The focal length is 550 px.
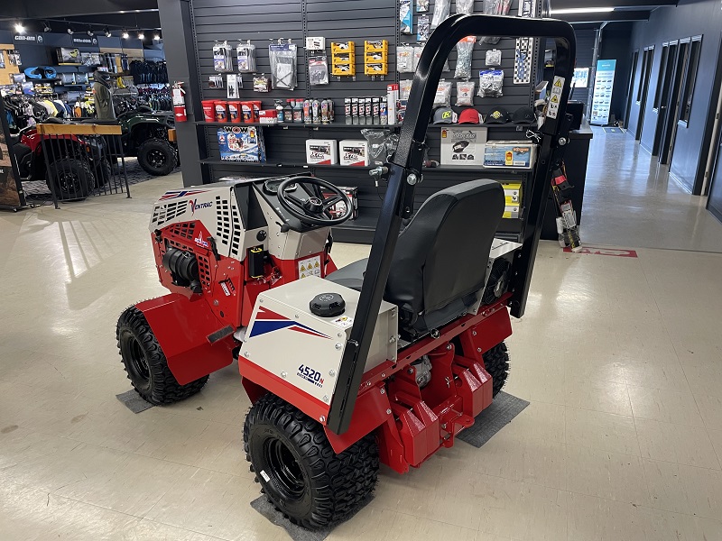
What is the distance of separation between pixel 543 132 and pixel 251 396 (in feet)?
5.28

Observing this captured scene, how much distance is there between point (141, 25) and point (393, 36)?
12.4 m

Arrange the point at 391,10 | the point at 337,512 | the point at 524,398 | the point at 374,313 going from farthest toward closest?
the point at 391,10 → the point at 524,398 → the point at 337,512 → the point at 374,313

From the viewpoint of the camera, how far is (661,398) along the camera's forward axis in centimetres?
286

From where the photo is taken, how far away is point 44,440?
2.62 meters

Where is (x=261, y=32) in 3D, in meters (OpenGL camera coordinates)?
(-1.04, 2.49, -5.70)

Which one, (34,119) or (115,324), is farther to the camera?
(34,119)

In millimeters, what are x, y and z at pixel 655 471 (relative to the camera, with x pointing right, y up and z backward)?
(1259, -858, -2336)

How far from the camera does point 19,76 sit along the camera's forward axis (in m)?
15.3

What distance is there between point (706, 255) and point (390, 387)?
426 cm

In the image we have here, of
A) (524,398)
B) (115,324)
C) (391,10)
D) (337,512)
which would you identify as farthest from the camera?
(391,10)

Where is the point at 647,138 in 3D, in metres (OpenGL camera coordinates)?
(6.28, 2.90, -11.98)

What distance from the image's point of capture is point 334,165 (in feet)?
18.3

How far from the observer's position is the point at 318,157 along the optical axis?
223 inches

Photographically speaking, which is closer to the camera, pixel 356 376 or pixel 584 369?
pixel 356 376

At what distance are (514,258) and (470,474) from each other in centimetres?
96

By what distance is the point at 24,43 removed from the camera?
15688 mm

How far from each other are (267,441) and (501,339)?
1187mm

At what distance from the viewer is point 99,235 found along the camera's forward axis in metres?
6.07

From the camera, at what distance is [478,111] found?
17.1 ft

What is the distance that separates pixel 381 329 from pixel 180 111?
5029 mm

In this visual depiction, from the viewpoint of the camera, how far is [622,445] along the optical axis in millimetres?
2502

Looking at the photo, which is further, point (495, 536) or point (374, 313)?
point (495, 536)
